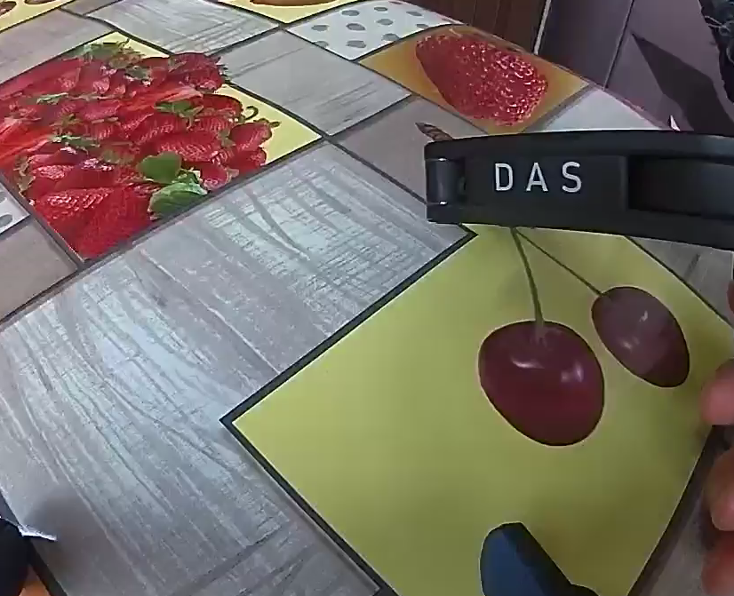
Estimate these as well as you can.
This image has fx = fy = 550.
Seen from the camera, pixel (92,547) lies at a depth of 3.8in.
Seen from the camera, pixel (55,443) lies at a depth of 4.3in.
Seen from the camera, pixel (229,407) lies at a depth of 4.9in.
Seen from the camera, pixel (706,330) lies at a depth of 6.8in.
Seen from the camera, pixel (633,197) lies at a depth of 3.5in.
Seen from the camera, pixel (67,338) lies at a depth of 5.1in.
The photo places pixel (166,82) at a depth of 8.7in.
